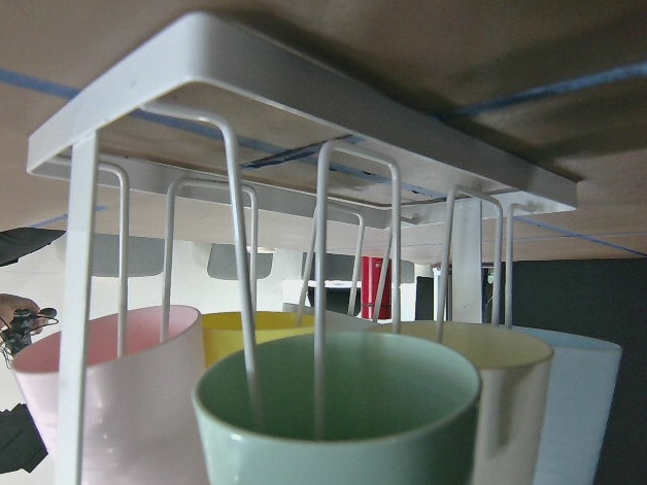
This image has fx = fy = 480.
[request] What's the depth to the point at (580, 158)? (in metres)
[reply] 0.204 metres
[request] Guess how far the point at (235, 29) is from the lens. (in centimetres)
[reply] 10.4 centimetres
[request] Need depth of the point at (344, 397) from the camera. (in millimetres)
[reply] 162 millimetres
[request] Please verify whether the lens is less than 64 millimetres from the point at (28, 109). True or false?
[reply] false
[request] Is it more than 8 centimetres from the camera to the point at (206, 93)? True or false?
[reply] true
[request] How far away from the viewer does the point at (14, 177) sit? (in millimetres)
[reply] 262 millimetres
